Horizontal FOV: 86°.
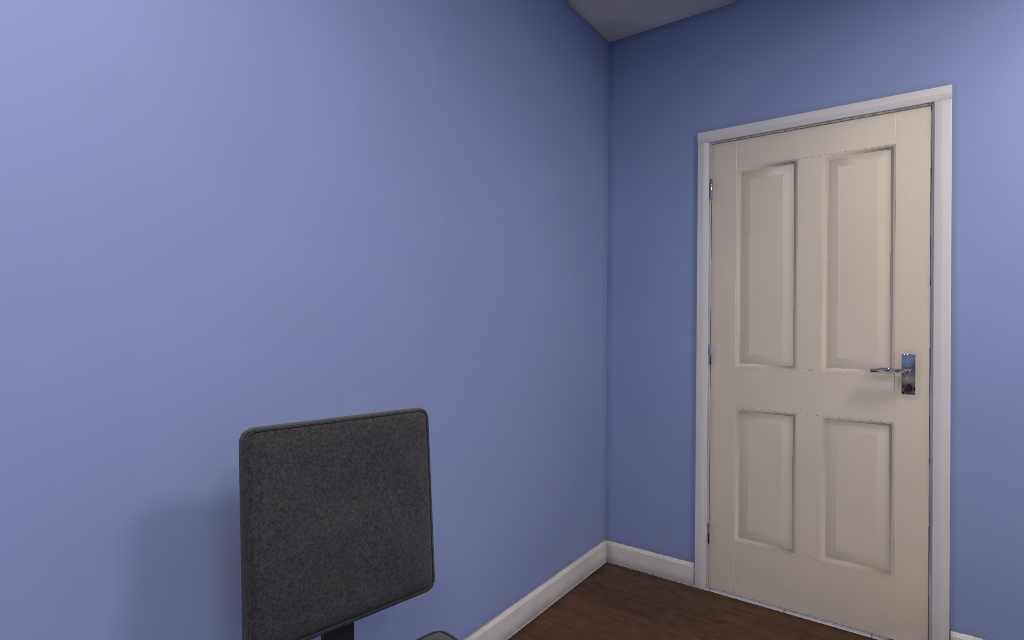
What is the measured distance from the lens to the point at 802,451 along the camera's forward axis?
2.236 metres

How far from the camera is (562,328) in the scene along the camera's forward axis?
7.858 feet

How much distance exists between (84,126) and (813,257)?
2348 mm

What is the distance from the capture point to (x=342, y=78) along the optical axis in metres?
1.457

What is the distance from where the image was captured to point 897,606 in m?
2.046

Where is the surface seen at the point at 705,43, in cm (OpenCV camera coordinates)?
(87.6, -125.2, 247.8)

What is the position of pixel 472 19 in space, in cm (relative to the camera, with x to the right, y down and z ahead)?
(-13.6, -103.8, 189.0)

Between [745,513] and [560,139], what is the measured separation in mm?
1806

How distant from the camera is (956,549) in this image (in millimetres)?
1946

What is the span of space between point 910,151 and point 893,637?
5.966ft

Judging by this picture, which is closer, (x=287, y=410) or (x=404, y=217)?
(x=287, y=410)

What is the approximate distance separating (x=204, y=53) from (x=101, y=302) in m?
0.568

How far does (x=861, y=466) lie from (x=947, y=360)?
1.630 ft

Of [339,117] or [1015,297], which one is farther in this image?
[1015,297]

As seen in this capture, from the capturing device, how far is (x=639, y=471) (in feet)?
8.668

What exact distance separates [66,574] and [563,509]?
1.798 metres

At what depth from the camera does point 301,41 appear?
1358 millimetres

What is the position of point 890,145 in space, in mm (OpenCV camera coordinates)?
(1434, -661, 2073)

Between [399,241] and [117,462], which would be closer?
[117,462]

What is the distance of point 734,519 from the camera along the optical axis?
2.388m

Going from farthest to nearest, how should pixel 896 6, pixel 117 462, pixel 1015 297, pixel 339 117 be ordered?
1. pixel 896 6
2. pixel 1015 297
3. pixel 339 117
4. pixel 117 462

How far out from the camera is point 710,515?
2447 mm

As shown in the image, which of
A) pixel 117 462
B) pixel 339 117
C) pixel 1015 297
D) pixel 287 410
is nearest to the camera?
pixel 117 462
